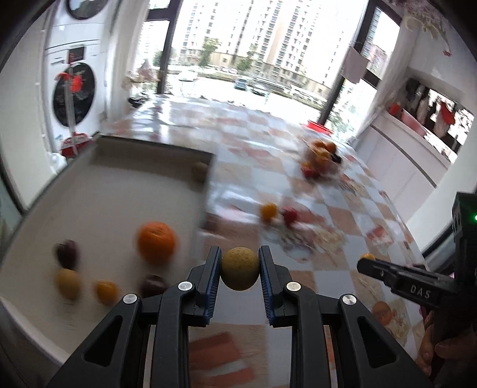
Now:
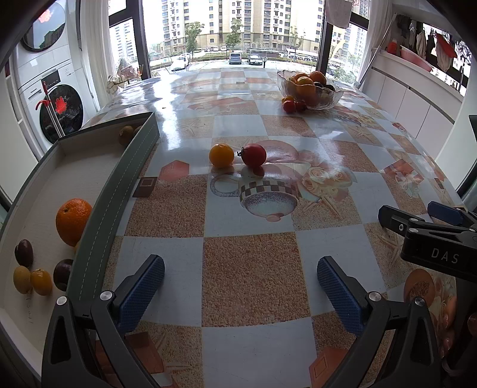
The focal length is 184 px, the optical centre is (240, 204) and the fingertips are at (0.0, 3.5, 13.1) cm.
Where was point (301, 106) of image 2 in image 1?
[316, 174]
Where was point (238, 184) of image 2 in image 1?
[279, 234]
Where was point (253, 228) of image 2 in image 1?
[290, 266]
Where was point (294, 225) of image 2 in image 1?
[312, 266]
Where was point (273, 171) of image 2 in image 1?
[299, 228]
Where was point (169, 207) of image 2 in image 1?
[234, 243]
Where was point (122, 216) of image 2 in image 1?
[196, 243]
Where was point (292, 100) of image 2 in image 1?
[310, 167]
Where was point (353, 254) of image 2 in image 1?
[343, 288]
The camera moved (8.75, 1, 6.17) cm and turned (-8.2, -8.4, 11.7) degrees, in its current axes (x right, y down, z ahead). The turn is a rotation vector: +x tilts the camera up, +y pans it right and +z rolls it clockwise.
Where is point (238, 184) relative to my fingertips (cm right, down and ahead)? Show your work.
In image 1: (279, 234)
Lens distortion: small
Without the rotation = (279, 234) rotated by (8.2, 8.4, -11.7) degrees = (310, 197)
Shift in x = 310 - 238 = 72 px
Pixels from centre = 310 - 240 = 70 px
Depth = (focal length * move right - pixels from centre * move ahead) / shift = (184 * 8.75 - 70 * 6.17) / 72 = (1610 - 431.9) / 72 = 1178.1 / 72 = 16.4 cm
Right of the camera = (x - centre x) * depth / focal length = (238 - 240) * 16.4 / 184 = -0.2 cm
Down from the camera = (y - centre y) * depth / focal length = (184 - 204) * 16.4 / 184 = -1.8 cm
From the fingertips = (right, down, depth) - fingertips = (-0.2, -1.8, 16.4) - (0.0, 3.5, 13.1) = (-0.2, -5.3, 3.3) cm
If I closed now, would that point be between the fingertips? no
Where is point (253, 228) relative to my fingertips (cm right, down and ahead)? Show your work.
In image 1: (290, 266)
Lens distortion: too large to triangulate
Estimated depth: about 13.3 cm
Right of the camera = (x - centre x) * depth / focal length = (253 - 240) * 13.3 / 184 = 0.9 cm
Down from the camera = (y - centre y) * depth / focal length = (228 - 204) * 13.3 / 184 = 1.7 cm
From the fingertips = (right, down, depth) - fingertips = (0.9, 1.7, 13.3) - (0.0, 3.5, 13.1) = (0.9, -1.8, 0.2) cm
If I closed now, would that point be between the fingertips? maybe
